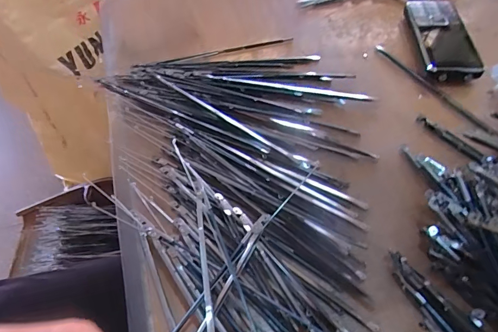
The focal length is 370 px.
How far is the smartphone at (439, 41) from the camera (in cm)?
39.2
